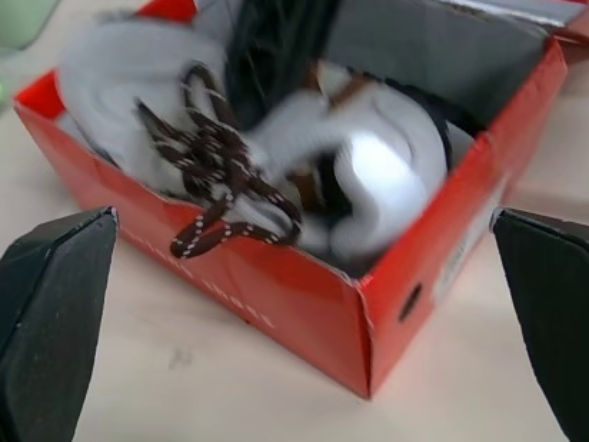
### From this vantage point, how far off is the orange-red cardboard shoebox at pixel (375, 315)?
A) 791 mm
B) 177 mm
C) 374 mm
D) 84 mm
B

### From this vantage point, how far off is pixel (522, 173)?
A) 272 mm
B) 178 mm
A

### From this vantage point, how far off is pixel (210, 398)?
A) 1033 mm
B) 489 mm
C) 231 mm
C

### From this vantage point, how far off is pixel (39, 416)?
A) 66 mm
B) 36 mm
A

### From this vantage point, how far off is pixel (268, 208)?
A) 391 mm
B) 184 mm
B

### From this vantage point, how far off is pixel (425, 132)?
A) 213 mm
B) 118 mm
A

